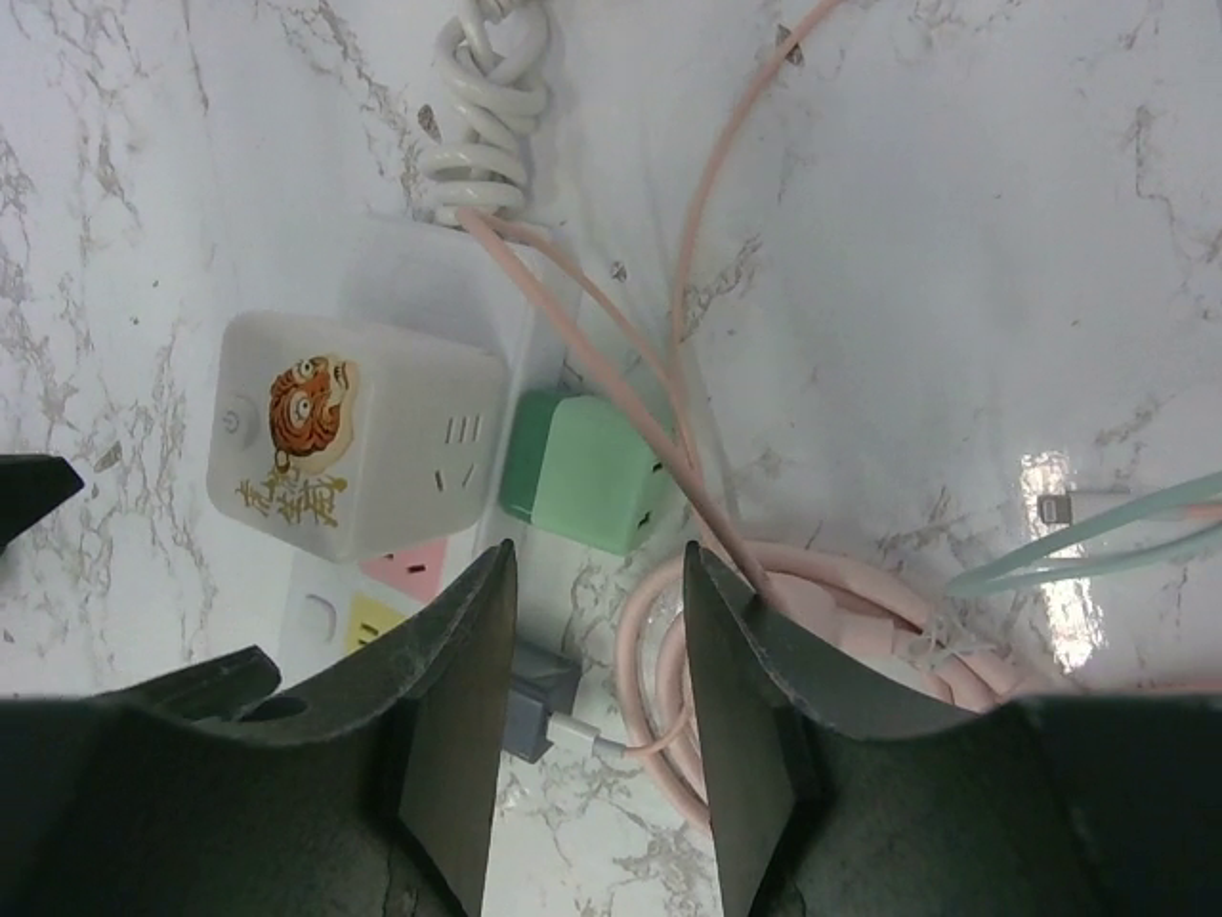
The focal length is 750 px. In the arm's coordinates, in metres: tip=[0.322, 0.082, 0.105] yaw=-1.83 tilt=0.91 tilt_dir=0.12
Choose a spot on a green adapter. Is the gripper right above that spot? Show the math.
Green adapter: pixel (583, 478)
Going straight down, the gripper lands at: (728, 514)
Gap right in the image ≈ -0.036 m
Gap up in the image ≈ 0.012 m
Image right, in the arm's axes = (cos(yaw), sin(yaw)) = (cos(-1.83), sin(-1.83)) = (-0.256, -0.967)
Image up, in the arm's axes = (-sin(yaw), cos(yaw)) = (0.967, -0.256)
Move = gap right * image right + gap up * image up = -0.036 * (-0.256, -0.967) + 0.012 * (0.967, -0.256) = (0.021, 0.032) m
Goal = tip + move = (0.322, 0.082) + (0.021, 0.032) = (0.343, 0.114) m
Length of the move = sqrt(0.021^2 + 0.032^2) = 0.038 m
Lined up (within 0.02 m)? 0.038 >= 0.02, so no
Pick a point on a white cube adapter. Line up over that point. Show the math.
White cube adapter: pixel (354, 428)
Going straight down, the gripper lands at: (728, 514)
Gap right in the image ≈ -0.066 m
Gap up in the image ≈ 0.027 m
Image right, in the arm's axes = (cos(yaw), sin(yaw)) = (cos(-1.83), sin(-1.83)) = (-0.256, -0.967)
Image up, in the arm's axes = (-sin(yaw), cos(yaw)) = (0.967, -0.256)
Move = gap right * image right + gap up * image up = -0.066 * (-0.256, -0.967) + 0.027 * (0.967, -0.256) = (0.043, 0.057) m
Goal = tip + move = (0.322, 0.082) + (0.043, 0.057) = (0.365, 0.139) m
Length of the move = sqrt(0.043^2 + 0.057^2) = 0.071 m
Lined up already (within 0.02 m)? 0.071 >= 0.02, so no
